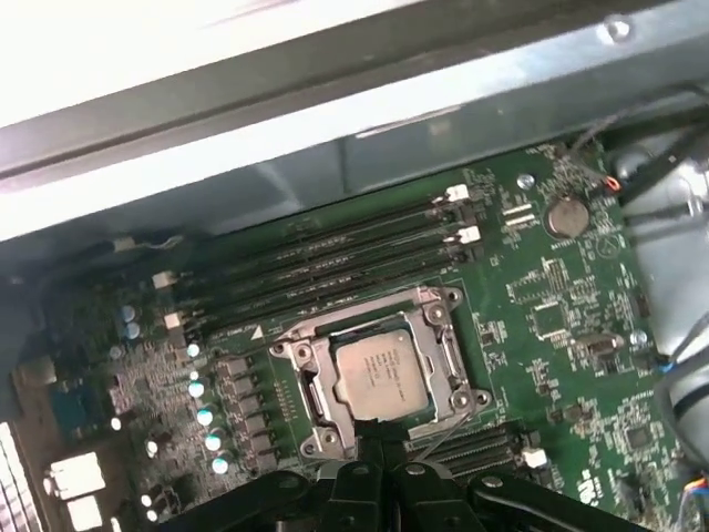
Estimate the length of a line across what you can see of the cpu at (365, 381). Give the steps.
Actual span ≈ 4.5 cm
Endpoints: (334, 390), (420, 366)
Apparent span = √((420 - 334)² + (390 - 366)²) = 89 px
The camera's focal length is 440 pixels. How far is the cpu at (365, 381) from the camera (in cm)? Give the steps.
Depth = focal length × actual span / apparent span = 440 × 4.5 / 89 = 22.2 cm
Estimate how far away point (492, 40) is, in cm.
7.7
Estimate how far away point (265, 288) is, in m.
0.228
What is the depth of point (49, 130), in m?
0.077
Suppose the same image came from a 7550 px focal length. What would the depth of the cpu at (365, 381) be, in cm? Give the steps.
Depth = focal length × actual span / apparent span = 7550 × 4.5 / 89 = 381.7 cm
